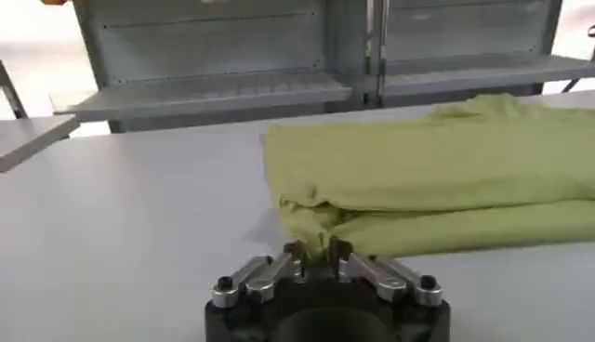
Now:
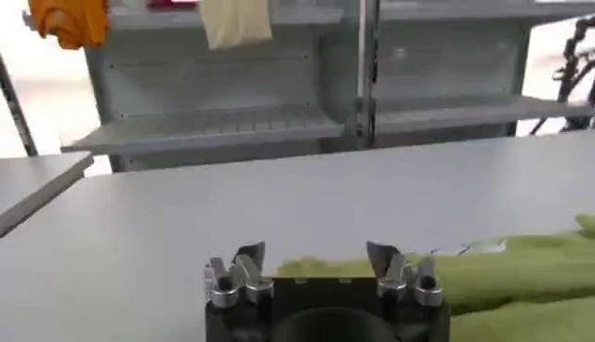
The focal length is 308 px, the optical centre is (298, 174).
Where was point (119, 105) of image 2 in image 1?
[116, 69]
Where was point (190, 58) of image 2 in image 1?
[187, 16]
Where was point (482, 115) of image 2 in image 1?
[504, 76]
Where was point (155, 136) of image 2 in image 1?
[151, 101]
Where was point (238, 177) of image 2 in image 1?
[226, 139]
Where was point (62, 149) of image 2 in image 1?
[56, 113]
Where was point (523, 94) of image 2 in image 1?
[553, 52]
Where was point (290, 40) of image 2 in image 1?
out of view
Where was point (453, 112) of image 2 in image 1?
[472, 74]
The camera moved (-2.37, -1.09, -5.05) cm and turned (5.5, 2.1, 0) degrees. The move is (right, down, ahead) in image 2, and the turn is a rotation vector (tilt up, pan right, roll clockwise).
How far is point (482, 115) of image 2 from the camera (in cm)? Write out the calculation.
In image 1: (504, 76)
Lens distortion: small
With the camera's turn undone = (504, 76) rotated by (-5.5, -2.1, 0) degrees = (483, 110)
Parallax in y = 110 - 115 = -5 px, too small to triangulate
Estimated depth ≈ 113.0 cm
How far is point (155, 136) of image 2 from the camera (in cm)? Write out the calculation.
In image 1: (151, 101)
Lens distortion: small
With the camera's turn undone = (151, 101) rotated by (-5.5, -2.1, 0) degrees = (140, 131)
Parallax in x = 140 - 155 = -15 px
Pixels from centre = 140 - 298 = -158 px
Depth = (focal length * move right - pixels from centre * move ahead) / parallax = (308 * (-2.37) - (-158) * (-5.05)) / (-15) = (-729.96 - 797.9) / (-15) = -1527.86 / (-15) = 101.9 cm
